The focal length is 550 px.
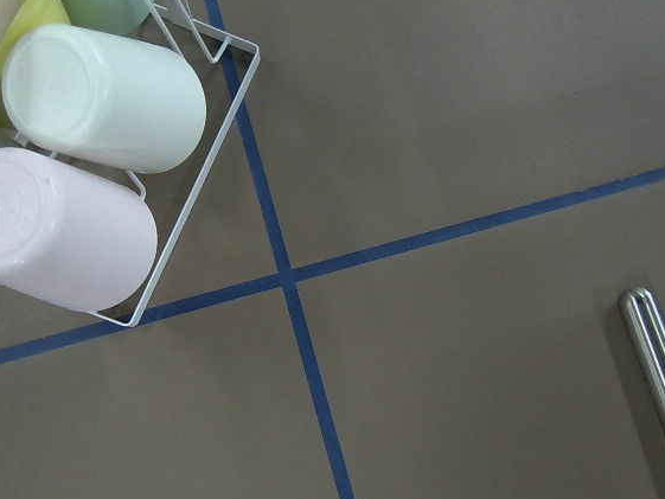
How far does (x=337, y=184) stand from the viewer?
1.362 ft

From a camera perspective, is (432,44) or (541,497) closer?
(541,497)

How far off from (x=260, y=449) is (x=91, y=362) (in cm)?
13.2

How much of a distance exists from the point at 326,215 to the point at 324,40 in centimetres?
14.1

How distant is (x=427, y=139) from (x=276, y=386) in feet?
0.711

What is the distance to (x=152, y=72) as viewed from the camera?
28.1 centimetres

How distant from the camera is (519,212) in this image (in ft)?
1.369

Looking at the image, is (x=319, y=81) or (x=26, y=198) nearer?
(x=26, y=198)

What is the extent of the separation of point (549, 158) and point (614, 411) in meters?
0.193

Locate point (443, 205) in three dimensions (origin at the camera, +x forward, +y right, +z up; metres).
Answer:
(0.416, 0.084, 0.033)

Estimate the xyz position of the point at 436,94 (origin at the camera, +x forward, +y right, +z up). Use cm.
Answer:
(43.2, 8.2, 12.2)

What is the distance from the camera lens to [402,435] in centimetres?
38.3

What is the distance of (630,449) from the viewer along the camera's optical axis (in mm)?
388

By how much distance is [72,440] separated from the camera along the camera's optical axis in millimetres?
373

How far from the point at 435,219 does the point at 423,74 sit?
0.118 m

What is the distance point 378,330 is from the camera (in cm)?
39.6

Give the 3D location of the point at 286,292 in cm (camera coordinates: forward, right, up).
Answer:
(39.9, -3.3, -3.1)

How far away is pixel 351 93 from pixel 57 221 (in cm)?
25.7

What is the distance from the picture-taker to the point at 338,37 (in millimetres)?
437

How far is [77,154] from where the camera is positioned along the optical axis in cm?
26.8

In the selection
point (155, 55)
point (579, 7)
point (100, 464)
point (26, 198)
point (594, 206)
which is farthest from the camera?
point (579, 7)

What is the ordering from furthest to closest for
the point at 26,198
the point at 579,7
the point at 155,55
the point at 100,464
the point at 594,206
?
the point at 579,7, the point at 594,206, the point at 100,464, the point at 155,55, the point at 26,198

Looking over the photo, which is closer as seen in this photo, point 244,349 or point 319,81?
point 244,349
